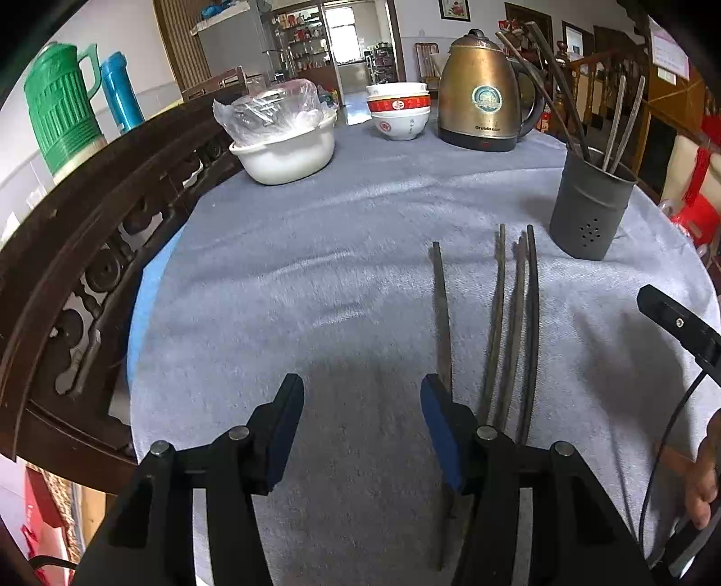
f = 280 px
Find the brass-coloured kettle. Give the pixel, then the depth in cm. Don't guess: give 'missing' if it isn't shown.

(481, 99), 31.7 centimetres

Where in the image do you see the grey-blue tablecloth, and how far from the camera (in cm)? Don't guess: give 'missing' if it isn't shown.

(343, 279), 23.8 centimetres

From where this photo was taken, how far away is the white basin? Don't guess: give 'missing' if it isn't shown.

Estimated at 34.2 centimetres.

